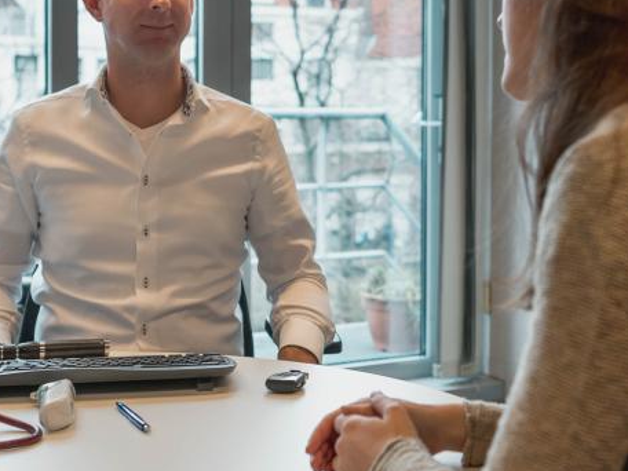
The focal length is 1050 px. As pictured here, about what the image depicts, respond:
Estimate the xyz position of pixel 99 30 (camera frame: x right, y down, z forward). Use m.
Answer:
(-0.66, -0.63, 3.19)

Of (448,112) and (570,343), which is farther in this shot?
(448,112)

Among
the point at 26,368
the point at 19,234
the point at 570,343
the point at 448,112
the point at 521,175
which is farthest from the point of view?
the point at 448,112

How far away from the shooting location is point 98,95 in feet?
7.12

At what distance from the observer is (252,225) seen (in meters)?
2.22

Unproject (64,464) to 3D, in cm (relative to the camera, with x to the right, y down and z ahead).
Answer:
(-27, 25, 116)

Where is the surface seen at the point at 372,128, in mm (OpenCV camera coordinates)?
(212, -386, 3782)

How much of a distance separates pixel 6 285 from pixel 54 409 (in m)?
0.92

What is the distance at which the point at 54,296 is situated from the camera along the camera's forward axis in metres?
2.12

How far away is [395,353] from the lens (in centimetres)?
388

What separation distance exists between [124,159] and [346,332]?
188 cm

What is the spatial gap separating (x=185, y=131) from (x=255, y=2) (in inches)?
56.8

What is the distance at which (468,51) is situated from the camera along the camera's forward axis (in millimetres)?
3618

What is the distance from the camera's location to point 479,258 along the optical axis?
12.3ft

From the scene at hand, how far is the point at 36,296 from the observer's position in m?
2.15

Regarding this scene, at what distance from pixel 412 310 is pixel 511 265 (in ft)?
1.47

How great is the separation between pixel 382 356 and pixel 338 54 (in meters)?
1.10

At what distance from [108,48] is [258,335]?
5.79ft

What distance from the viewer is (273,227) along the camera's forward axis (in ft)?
7.22

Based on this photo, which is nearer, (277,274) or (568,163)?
(568,163)

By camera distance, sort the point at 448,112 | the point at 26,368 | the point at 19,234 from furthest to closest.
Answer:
the point at 448,112 > the point at 19,234 > the point at 26,368

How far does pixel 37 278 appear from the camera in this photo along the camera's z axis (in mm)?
2174

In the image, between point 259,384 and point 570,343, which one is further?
point 259,384
